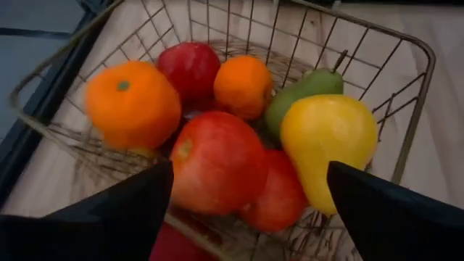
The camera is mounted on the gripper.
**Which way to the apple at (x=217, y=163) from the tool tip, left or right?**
Left.

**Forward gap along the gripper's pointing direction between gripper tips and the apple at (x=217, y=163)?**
4.0 centimetres.

